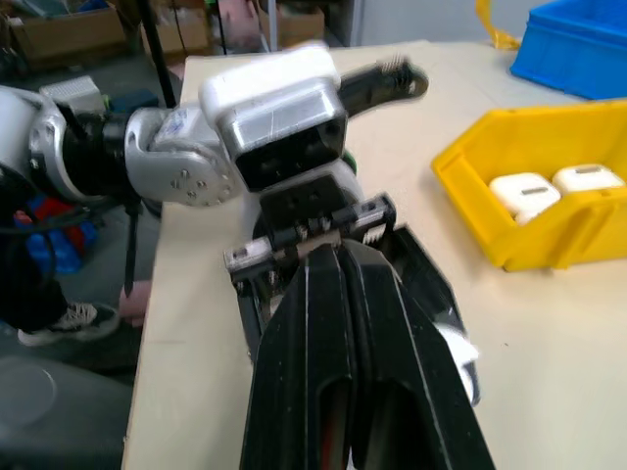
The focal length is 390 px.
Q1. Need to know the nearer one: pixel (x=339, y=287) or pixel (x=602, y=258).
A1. Pixel (x=339, y=287)

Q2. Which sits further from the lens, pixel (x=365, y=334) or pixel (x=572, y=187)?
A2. Pixel (x=572, y=187)

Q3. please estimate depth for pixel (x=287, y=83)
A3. 13.7cm

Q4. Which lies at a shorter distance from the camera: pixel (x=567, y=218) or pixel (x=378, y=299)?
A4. Pixel (x=378, y=299)

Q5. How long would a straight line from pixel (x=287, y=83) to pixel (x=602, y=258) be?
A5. 29.4cm

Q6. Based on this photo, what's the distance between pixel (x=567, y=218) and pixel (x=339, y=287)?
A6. 25.1cm

